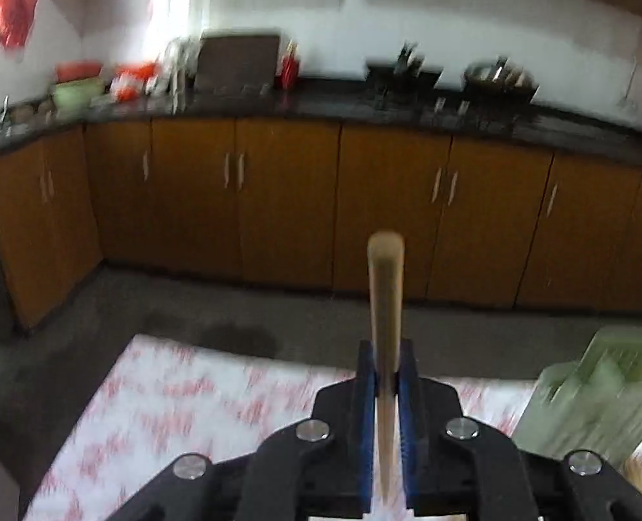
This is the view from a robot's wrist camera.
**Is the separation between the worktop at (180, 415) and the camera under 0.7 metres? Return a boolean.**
true

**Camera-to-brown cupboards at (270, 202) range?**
~1.43 metres

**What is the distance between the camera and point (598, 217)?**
~1.22 metres

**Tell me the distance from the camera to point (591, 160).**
~1.14 metres

